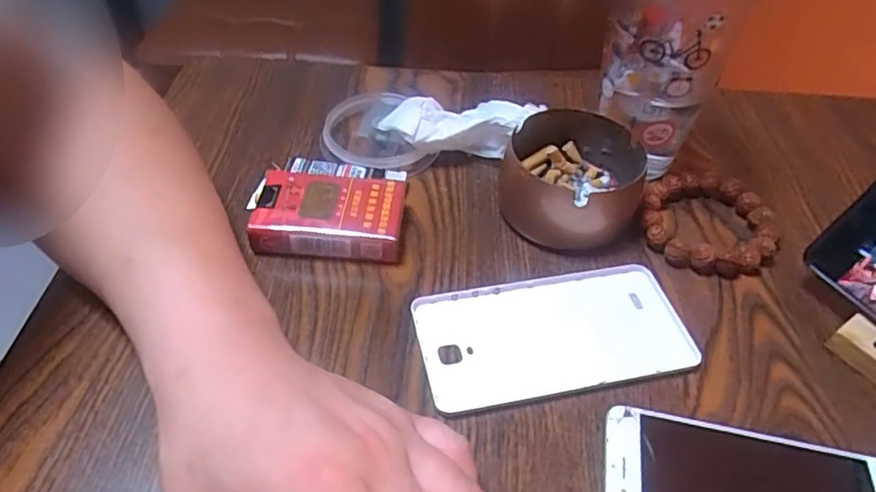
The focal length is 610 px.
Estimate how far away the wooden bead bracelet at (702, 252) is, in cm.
39.1
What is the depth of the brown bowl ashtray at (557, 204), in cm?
39.2
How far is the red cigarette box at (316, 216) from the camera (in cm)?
37.7
